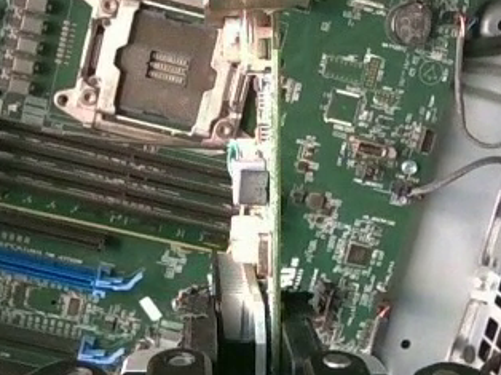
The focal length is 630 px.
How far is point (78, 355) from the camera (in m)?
0.328
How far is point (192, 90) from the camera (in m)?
0.316
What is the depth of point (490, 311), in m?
0.348
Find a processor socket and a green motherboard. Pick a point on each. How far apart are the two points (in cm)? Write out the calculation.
Processor socket: pixel (155, 82), depth ≈ 31.5 cm
Green motherboard: pixel (24, 238), depth ≈ 32.5 cm
Difference in the image plane ≈ 10.6 cm
Depth difference = 32.5 − 31.5 = 1.0 cm
Total distance = √(difference in the image plane² + depth difference²) = √(10.6² + 1.0²) = 10.6 cm
